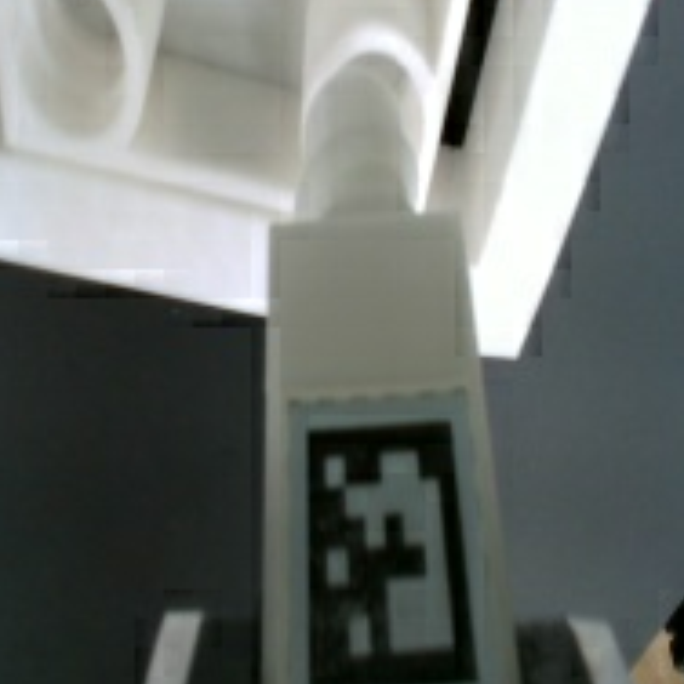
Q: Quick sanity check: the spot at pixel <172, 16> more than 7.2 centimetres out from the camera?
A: yes
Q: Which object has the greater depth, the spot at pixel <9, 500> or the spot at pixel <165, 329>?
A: the spot at pixel <9, 500>
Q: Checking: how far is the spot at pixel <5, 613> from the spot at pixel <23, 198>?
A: ~19.2 centimetres
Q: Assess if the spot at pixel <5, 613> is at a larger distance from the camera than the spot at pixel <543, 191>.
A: yes
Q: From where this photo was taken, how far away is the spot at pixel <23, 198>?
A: ~14.3 centimetres
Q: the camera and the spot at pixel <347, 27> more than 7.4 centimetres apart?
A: yes
